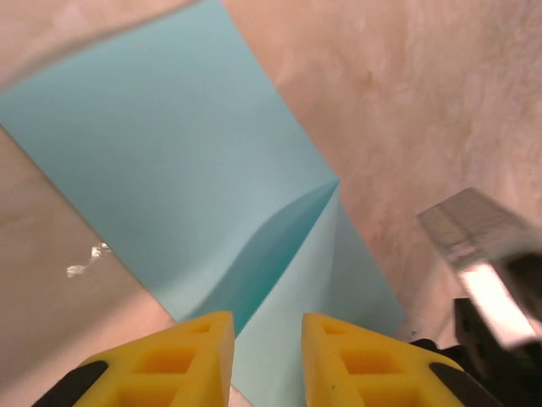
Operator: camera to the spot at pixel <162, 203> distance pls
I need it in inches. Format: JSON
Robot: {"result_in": 4.7}
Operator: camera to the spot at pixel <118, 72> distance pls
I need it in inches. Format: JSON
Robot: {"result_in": 4.5}
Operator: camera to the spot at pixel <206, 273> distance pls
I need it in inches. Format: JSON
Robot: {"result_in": 5.0}
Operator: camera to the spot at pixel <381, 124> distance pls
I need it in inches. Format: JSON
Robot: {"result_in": 7.7}
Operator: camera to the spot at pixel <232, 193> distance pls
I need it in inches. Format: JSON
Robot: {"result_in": 5.4}
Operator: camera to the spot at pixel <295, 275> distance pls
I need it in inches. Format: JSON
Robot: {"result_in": 6.0}
